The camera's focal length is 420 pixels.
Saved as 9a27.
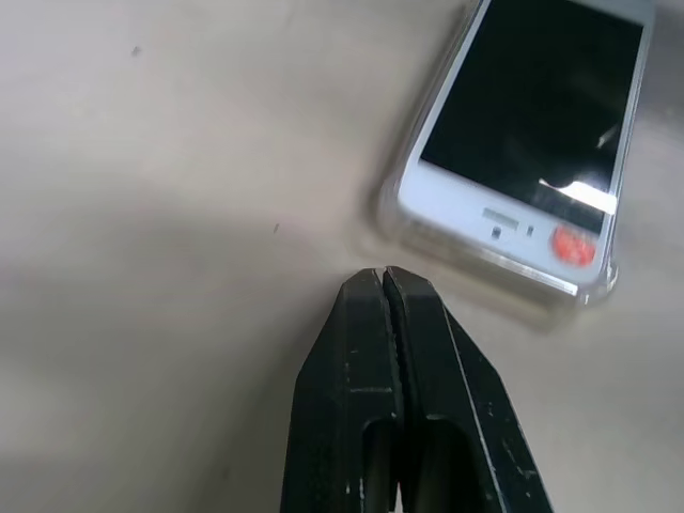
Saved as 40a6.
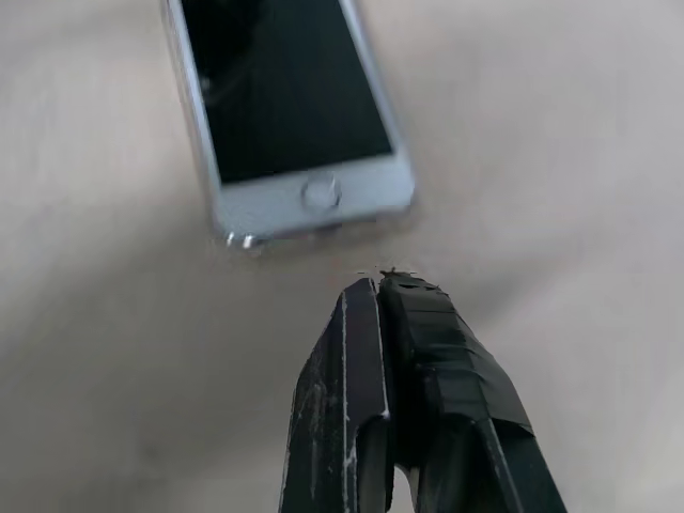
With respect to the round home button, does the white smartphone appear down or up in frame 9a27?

up

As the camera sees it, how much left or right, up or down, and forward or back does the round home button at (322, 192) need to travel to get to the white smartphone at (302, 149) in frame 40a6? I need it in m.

left: 0.006 m, then up: 0.013 m, then forward: 0.000 m

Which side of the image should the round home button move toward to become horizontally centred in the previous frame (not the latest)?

left

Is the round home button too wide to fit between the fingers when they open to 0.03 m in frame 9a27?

no

